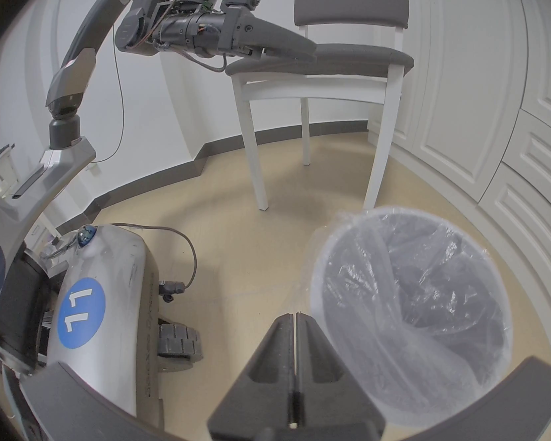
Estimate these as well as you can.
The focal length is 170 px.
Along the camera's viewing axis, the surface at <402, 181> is 63.8 centimeters out.
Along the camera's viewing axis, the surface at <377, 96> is 22.4 centimeters out.
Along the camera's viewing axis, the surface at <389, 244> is 19.8 centimeters out.
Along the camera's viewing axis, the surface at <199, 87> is 82.7 centimeters out.
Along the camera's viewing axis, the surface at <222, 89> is 86.0 centimeters out.
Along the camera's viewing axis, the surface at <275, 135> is 112.0 centimeters out.
